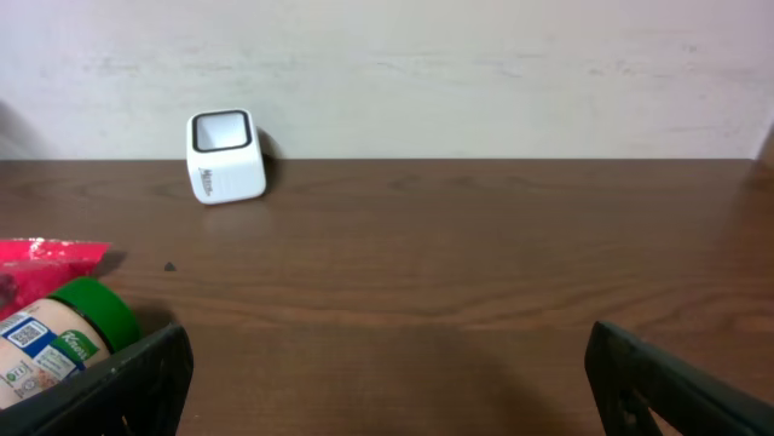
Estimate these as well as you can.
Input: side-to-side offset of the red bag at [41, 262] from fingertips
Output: left 301 mm
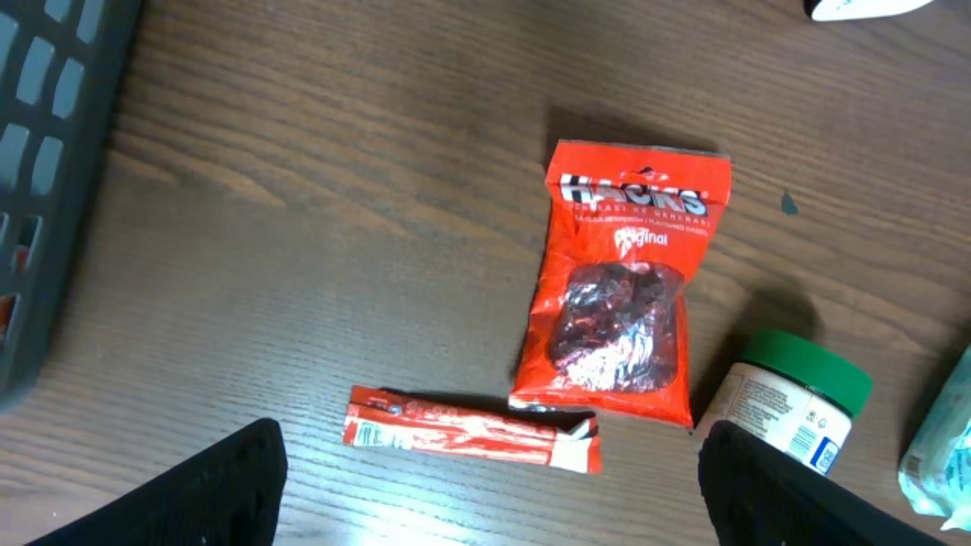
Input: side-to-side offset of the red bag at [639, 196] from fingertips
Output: right 85 mm
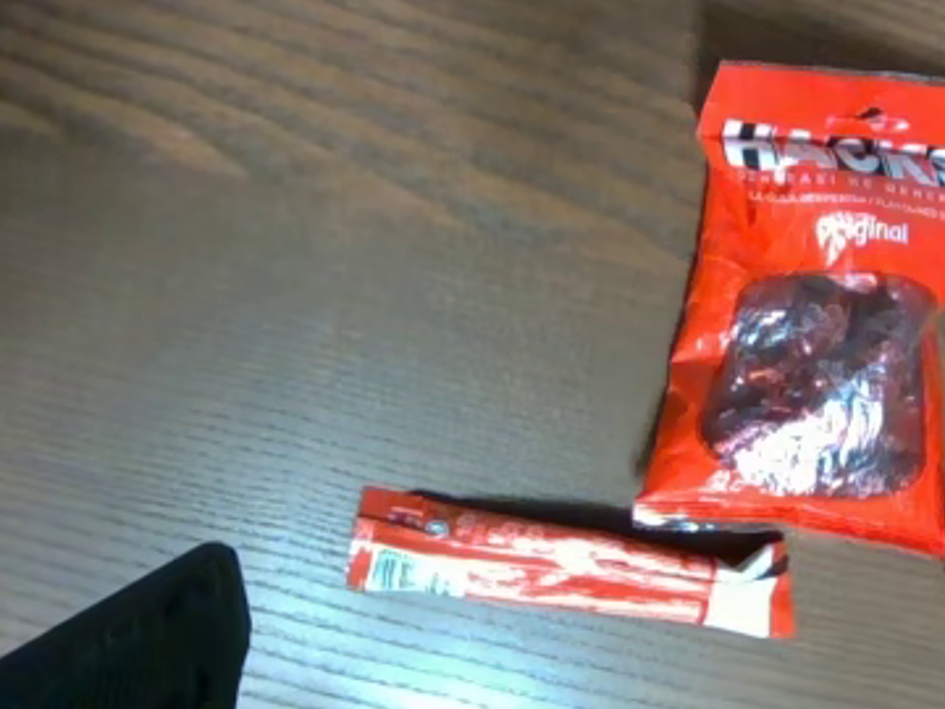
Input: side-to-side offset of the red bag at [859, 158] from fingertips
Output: right 85 mm
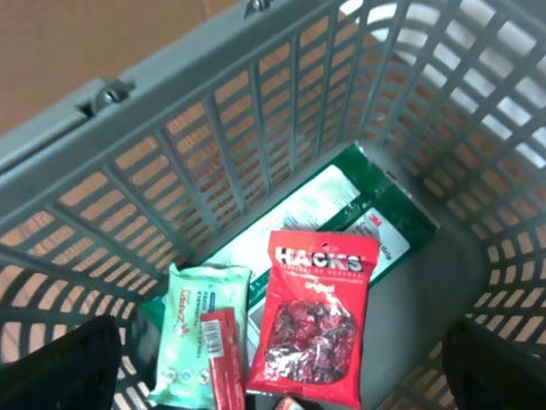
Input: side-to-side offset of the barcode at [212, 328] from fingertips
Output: left 63 mm
